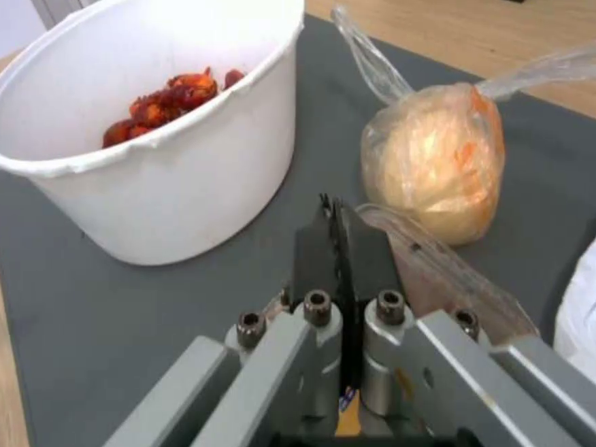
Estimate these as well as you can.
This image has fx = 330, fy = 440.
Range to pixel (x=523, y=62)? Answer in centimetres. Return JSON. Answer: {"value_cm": 32.3}
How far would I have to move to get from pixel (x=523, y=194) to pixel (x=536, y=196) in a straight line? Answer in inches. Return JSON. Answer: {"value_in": 0.3}
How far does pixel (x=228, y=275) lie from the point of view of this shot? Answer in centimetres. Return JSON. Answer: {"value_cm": 23.1}
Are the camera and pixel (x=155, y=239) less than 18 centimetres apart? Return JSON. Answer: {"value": false}
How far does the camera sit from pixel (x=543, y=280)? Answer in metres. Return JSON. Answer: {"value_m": 0.193}
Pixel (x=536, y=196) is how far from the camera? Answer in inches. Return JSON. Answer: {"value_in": 8.9}
